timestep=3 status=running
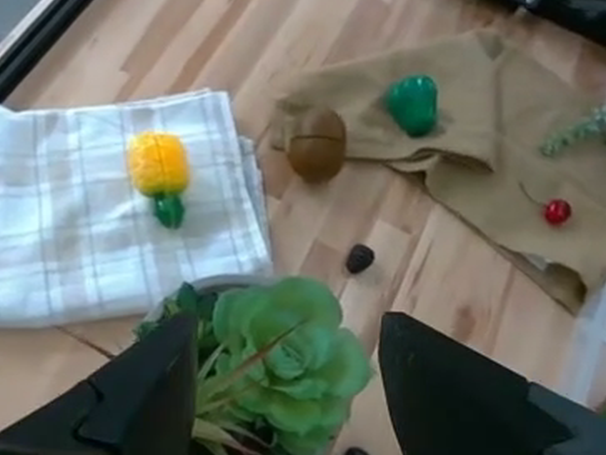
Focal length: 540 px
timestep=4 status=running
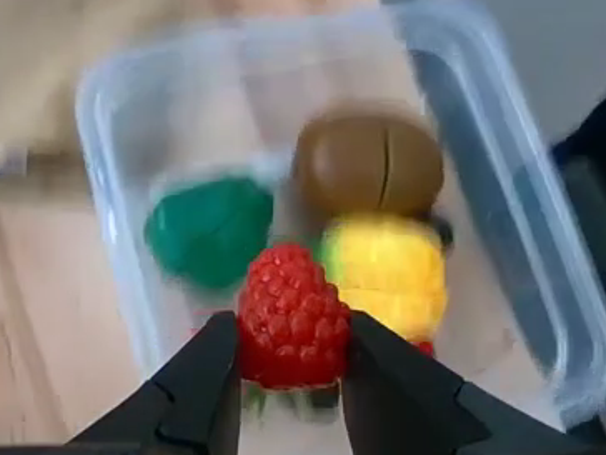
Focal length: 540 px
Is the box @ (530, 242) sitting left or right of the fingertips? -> Right, no doubt.
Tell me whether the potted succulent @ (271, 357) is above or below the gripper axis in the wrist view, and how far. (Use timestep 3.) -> Around 0.102 m down, I think.
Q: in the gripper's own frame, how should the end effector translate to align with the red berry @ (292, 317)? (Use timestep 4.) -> That's 0.002 m to the left and 0.010 m up.
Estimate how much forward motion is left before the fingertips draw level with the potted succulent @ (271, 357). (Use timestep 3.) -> Approximately 0.160 m.
